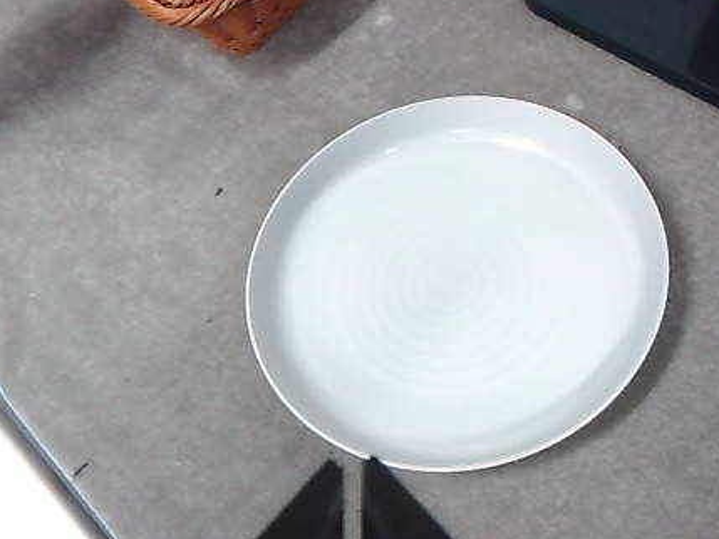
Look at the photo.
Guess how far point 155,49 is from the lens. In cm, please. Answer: 47.6 cm.
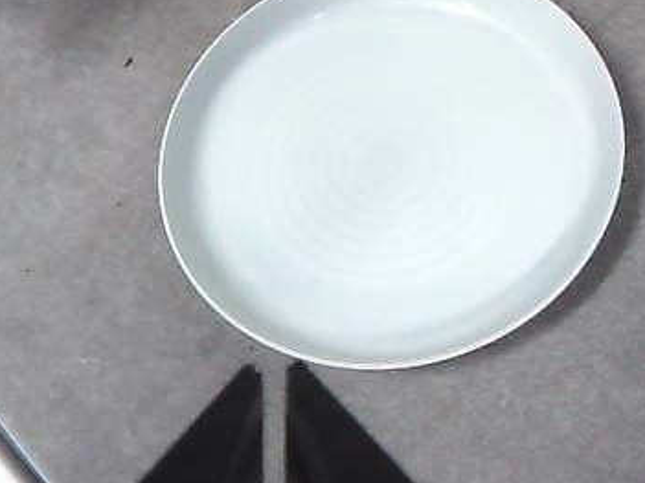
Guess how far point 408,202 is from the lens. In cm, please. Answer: 33.9 cm.
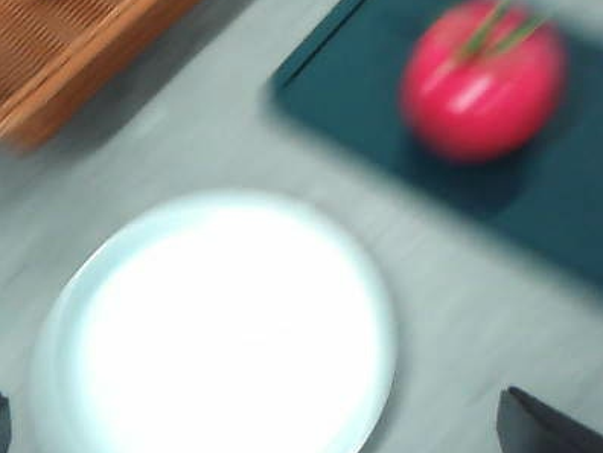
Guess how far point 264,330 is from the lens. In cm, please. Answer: 37.8 cm.
